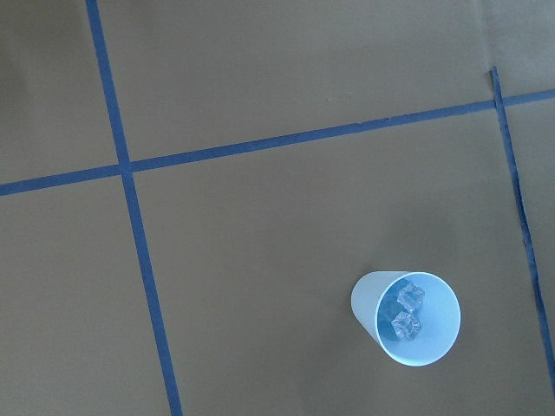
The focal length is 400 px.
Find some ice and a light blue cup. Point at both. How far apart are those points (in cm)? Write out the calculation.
Ice: pixel (405, 324), depth ≈ 37.2 cm
Light blue cup: pixel (440, 311), depth ≈ 35.8 cm
Gap across the image ≈ 3.1 cm
Depth gap = 37.2 - 35.8 = 1.4 cm
Distance = √(gap across the image² + depth gap²) = √(3.1² + 1.4²) = 3.4 cm
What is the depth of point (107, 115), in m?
0.369
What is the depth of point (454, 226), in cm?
42.9
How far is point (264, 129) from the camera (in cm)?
39.5
